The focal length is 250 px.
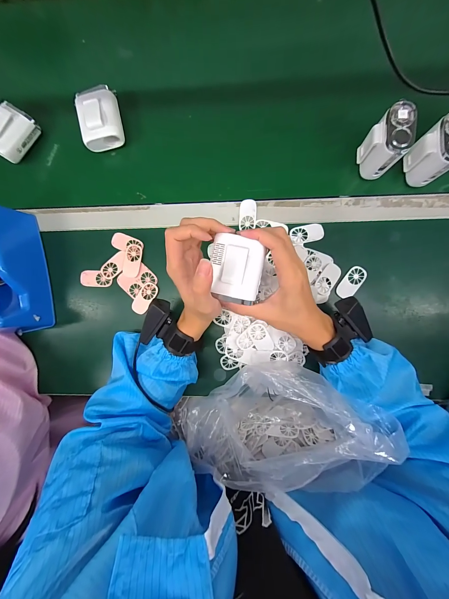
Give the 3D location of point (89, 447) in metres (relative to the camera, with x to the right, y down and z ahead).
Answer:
(-0.175, 0.192, 0.322)

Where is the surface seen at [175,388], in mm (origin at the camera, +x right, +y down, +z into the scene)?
(-76, 136, 379)

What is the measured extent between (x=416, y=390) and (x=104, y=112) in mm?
644

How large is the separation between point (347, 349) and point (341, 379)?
4.5cm

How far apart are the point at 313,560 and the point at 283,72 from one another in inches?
25.68

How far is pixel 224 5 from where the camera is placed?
548 mm

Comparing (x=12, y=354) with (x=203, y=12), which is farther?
(x=203, y=12)

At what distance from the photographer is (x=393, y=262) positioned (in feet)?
1.343

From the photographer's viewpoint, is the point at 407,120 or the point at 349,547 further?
the point at 407,120

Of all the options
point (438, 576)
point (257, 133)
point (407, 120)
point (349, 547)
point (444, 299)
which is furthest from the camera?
point (257, 133)

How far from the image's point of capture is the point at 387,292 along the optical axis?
0.409 meters

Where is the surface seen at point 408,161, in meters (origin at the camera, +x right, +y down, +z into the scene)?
(0.297, -0.223, 0.400)

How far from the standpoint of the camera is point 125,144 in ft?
1.465

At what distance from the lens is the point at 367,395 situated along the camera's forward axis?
1.071 feet

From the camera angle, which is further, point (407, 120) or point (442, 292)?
point (442, 292)

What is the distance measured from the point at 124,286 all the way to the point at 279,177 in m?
0.357

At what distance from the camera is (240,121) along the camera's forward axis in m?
0.454

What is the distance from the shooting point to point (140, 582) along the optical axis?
0.187 m

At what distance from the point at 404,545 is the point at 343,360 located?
17.9cm

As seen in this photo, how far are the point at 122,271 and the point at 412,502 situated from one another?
487 mm

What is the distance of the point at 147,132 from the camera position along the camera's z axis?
450mm

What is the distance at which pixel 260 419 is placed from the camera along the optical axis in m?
0.407

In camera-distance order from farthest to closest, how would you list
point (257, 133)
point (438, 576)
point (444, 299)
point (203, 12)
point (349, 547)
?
1. point (203, 12)
2. point (257, 133)
3. point (444, 299)
4. point (349, 547)
5. point (438, 576)
